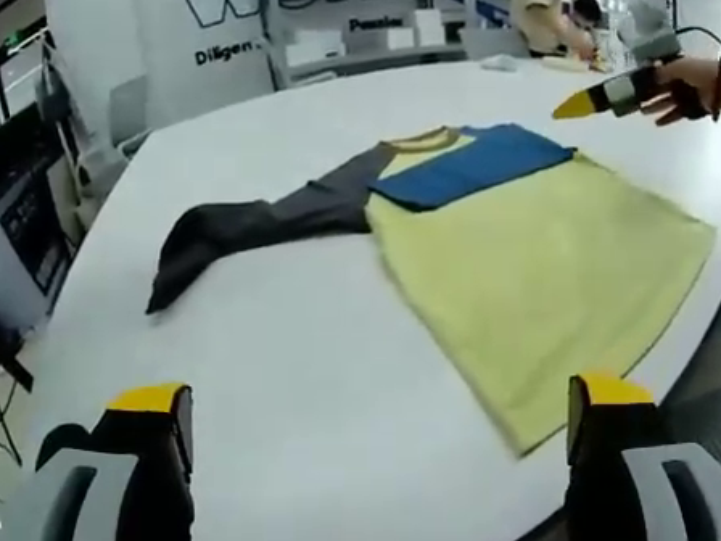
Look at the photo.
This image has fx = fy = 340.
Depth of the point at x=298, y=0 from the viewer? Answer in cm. about 200.3 centimeters
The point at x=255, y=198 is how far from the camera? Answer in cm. about 41.5 centimeters
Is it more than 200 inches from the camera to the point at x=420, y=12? nope
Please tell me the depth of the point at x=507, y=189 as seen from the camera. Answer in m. about 0.356 meters
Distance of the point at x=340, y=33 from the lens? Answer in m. about 2.049 meters
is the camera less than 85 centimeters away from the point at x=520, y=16 nope
